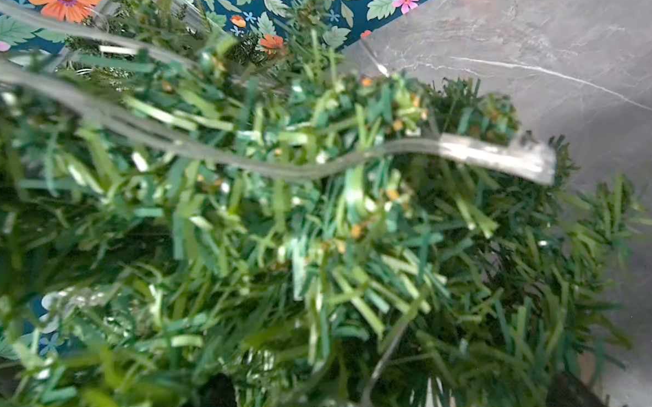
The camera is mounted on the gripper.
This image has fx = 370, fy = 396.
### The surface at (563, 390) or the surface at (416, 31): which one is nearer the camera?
the surface at (563, 390)

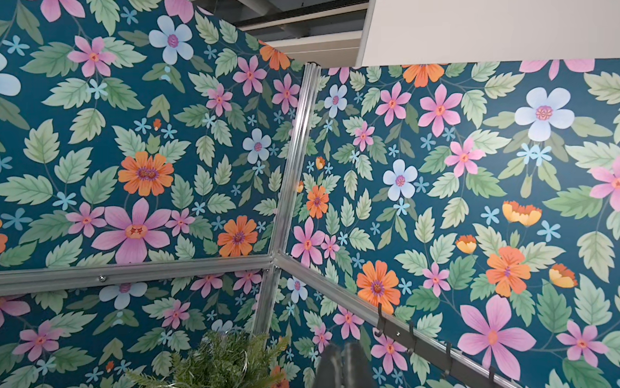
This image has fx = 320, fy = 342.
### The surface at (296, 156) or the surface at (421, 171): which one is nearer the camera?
the surface at (421, 171)

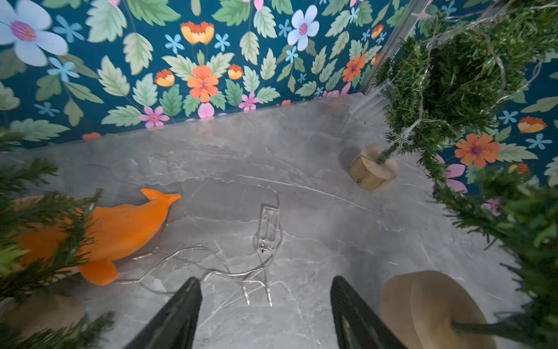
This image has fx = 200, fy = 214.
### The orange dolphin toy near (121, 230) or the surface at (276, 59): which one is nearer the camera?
the orange dolphin toy near (121, 230)

